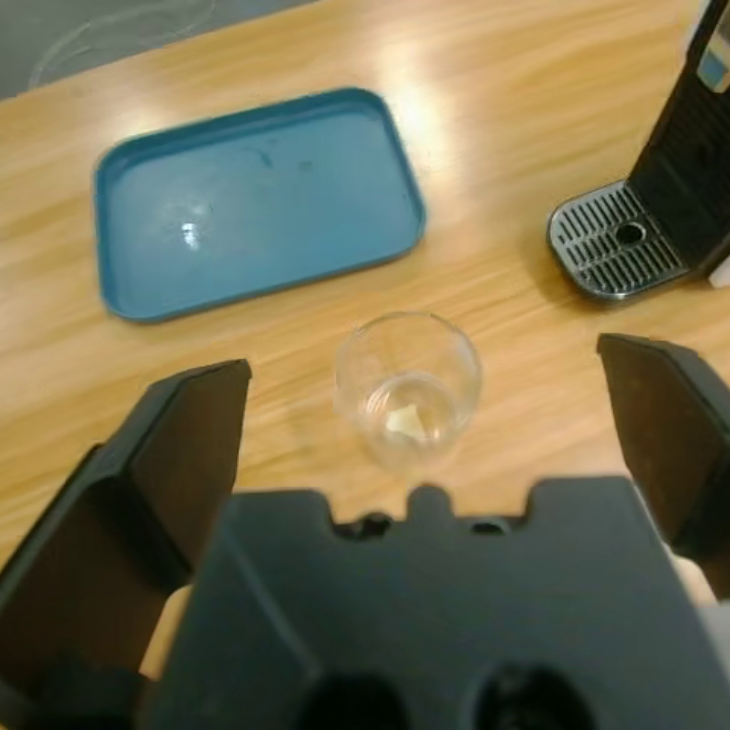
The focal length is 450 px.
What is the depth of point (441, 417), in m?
0.294
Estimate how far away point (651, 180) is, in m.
0.297
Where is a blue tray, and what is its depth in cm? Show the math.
Pixel: (245, 204)
Opposite edges: (97, 242), (407, 162)
Size in pixels = sqrt((407 - 97)**2 + (242 - 162)**2) = 320 px
Physical size ~ 24.2 cm
Depth = focal length * physical size / size in pixels = 450 * 24.2 / 320 = 34.0 cm
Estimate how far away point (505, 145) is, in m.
0.366
